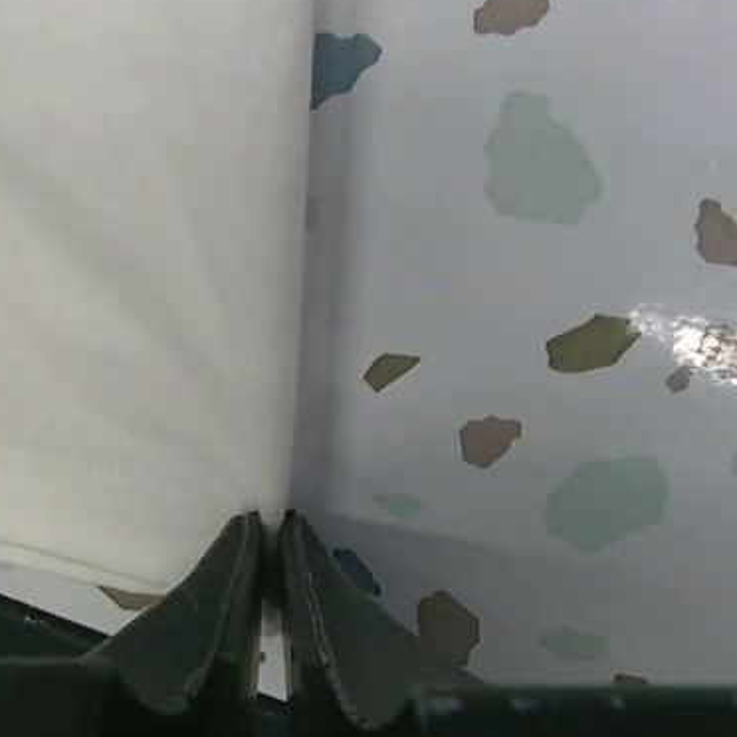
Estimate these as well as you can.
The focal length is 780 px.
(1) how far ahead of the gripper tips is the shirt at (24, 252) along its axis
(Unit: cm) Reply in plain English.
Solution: The gripper's remaining advance to be level with the shirt at (24, 252) is 3.3 centimeters.
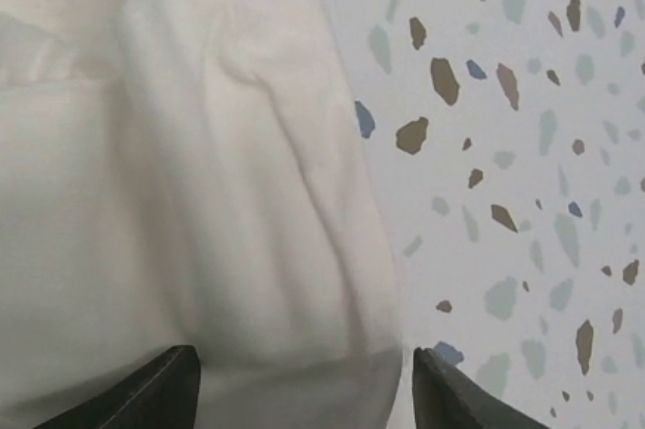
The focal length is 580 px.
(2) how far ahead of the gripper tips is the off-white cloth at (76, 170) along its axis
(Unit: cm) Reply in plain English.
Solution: The gripper's remaining advance to be level with the off-white cloth at (76, 170) is 2.5 centimeters.
